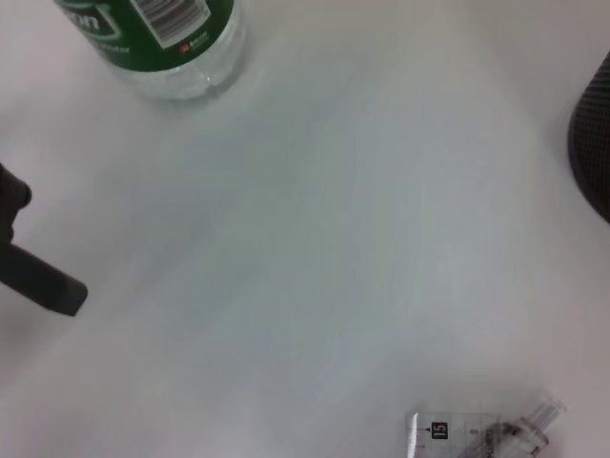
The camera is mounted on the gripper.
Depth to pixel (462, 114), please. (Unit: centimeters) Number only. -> 22.1
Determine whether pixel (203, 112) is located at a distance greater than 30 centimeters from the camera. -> no
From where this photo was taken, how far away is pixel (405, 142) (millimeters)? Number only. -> 221
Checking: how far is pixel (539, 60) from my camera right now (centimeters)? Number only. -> 22.3
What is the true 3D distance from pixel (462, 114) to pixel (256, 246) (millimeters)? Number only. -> 93
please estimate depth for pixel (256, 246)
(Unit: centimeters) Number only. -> 21.7
